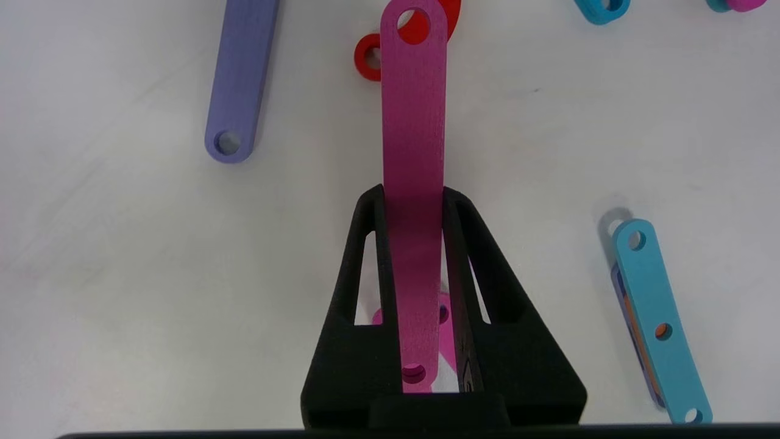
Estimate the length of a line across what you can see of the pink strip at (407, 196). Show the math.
Physical size ≈ 1.7 cm
Edge pixels: (384, 196), (442, 196)
Size in the image = 442 - 384 = 58 px
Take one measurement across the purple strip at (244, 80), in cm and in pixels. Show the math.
Physical size ≈ 1.9 cm
Edge pixels: (214, 75), (265, 84)
Size in the image = √((265 - 214)² + (84 - 75)²) = 52 px
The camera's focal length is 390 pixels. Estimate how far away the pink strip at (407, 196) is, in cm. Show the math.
Distance = focal length × physical size / size in the image = 390 × 1.7 / 58 = 11.4 cm
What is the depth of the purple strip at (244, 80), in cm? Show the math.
Distance = focal length × physical size / size in the image = 390 × 1.9 / 52 = 14.2 cm
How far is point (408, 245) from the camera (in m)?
0.12
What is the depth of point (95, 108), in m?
0.16
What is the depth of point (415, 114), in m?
0.11
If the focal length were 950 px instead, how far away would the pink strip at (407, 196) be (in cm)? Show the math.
Distance = focal length × physical size / size in the image = 950 × 1.7 / 58 = 27.8 cm
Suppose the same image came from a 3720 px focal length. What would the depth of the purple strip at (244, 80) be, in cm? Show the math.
Distance = focal length × physical size / size in the image = 3720 × 1.9 / 52 = 135.9 cm
